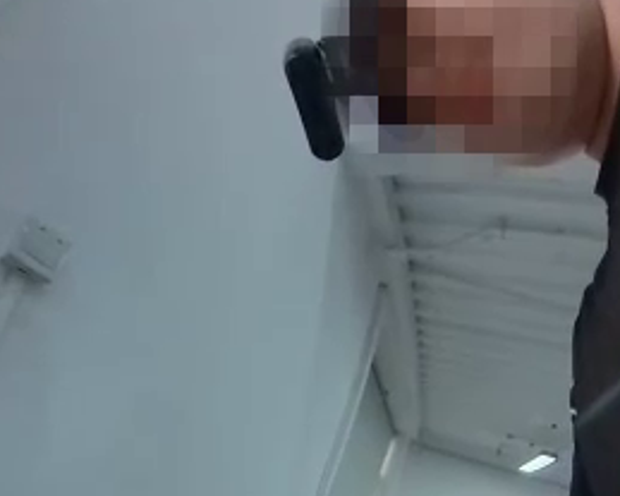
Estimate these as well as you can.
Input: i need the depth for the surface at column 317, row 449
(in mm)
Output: about 1489 mm
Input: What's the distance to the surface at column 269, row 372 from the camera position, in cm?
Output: about 107.2 cm
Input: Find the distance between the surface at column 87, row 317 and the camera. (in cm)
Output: about 52.2 cm
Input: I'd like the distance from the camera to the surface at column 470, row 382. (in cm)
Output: about 285.5 cm
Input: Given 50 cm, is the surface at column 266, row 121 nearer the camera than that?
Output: no
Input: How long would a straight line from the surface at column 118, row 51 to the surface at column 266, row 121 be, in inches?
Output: about 19.7 in
